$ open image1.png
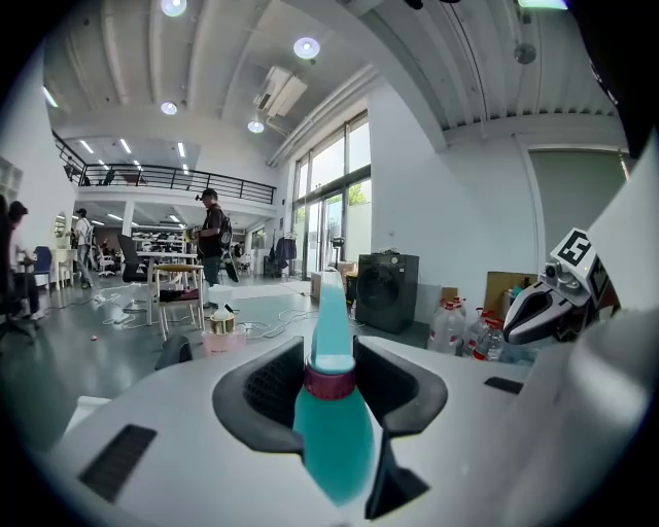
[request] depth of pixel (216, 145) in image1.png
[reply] About 4.39 metres.
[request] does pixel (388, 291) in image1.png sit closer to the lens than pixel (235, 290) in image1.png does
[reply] Yes.
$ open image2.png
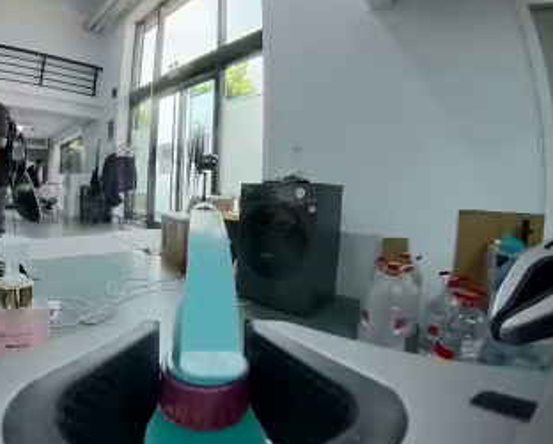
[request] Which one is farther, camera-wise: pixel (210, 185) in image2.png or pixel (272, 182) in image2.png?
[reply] Pixel (210, 185) in image2.png.
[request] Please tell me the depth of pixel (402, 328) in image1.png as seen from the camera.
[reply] About 1.62 metres.
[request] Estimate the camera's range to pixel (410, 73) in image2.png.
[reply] About 2.01 metres.
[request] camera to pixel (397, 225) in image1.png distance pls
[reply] About 2.35 metres.
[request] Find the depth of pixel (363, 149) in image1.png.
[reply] About 3.22 metres.
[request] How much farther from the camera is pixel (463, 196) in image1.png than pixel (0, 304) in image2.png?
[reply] 1.42 metres.
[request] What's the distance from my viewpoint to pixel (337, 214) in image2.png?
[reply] About 2.05 metres.
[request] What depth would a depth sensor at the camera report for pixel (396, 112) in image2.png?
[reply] About 2.13 metres.
